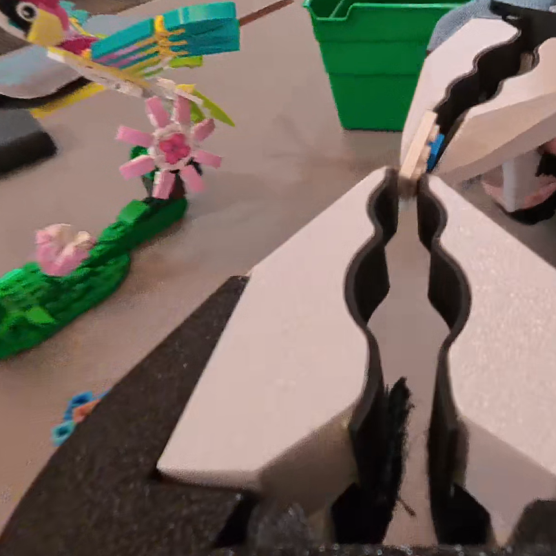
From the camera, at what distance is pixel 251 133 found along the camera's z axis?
0.436 meters

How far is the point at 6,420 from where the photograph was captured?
0.294m

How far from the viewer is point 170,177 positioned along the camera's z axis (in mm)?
338

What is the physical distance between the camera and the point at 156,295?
0.330m

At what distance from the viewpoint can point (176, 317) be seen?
31.5 cm

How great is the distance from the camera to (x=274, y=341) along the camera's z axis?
0.086 metres

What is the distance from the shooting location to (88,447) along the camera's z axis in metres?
0.077

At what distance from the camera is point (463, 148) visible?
0.149 m
